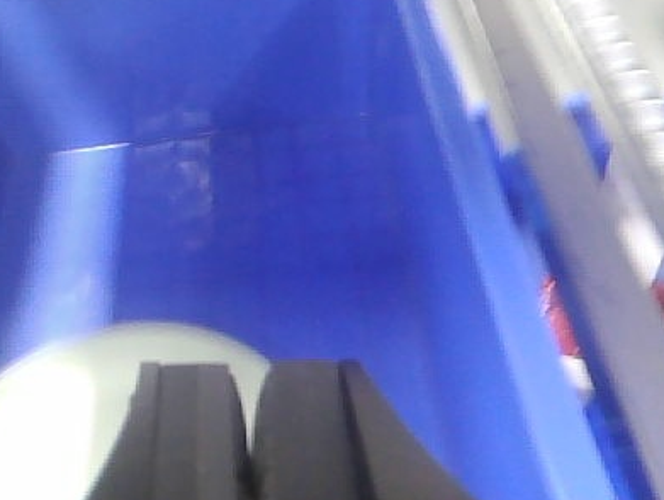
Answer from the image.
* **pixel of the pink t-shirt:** can't see any pink t-shirt
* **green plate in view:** yes
